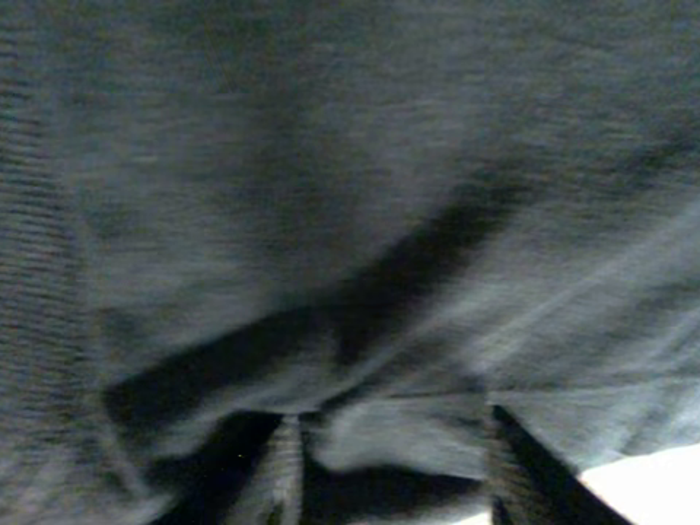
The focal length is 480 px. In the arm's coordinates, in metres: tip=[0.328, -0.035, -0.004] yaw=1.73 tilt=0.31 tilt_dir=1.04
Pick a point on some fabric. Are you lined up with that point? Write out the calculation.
Fabric: pixel (363, 218)
Spot straight below the gripper: (385, 415)
Error right in the picture: about -0.003 m
Error up in the picture: about 0.047 m
Picture right, in the arm's axes = (cos(yaw), sin(yaw)) = (cos(1.73), sin(1.73)) = (-0.159, 0.987)
Picture up, in the arm's axes = (-sin(yaw), cos(yaw)) = (-0.987, -0.159)
Move = error right * picture right + error up * picture up = -0.003 * (-0.159, 0.987) + 0.047 * (-0.987, -0.159) = (-0.046, -0.010) m
New position = tip + move = (0.328, -0.035) + (-0.046, -0.010) = (0.282, -0.045) m
Distance to move = sqrt((-0.046)^2 + (-0.010)^2) = 0.047 m
Lined up (within 0.02 m)? 0.047 >= 0.02, so no
